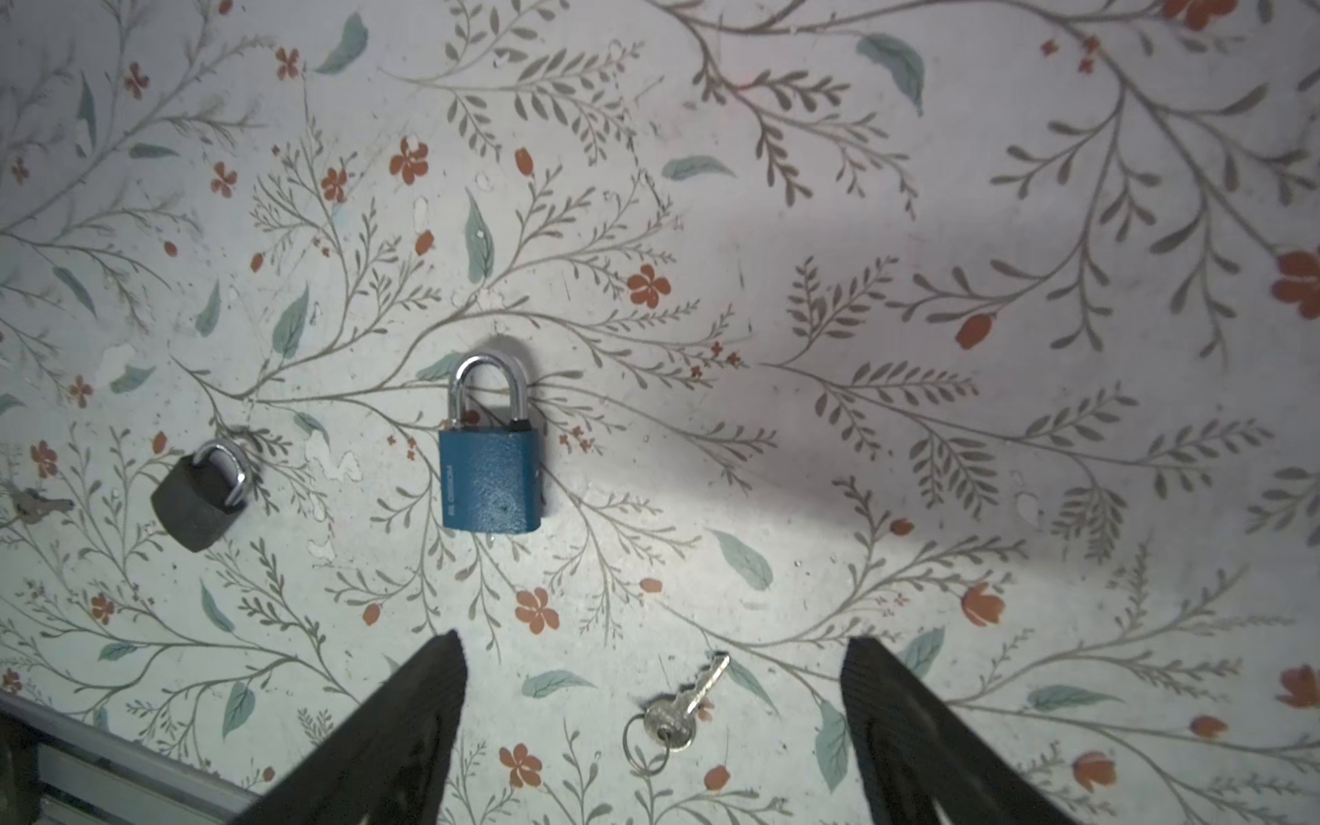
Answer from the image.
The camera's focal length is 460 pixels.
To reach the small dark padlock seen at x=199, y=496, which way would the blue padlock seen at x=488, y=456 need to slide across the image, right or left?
Left.
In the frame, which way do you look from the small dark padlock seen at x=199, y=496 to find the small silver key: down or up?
Down.
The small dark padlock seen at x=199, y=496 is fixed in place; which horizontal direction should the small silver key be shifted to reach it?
Left.
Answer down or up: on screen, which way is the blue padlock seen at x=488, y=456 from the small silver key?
Up.
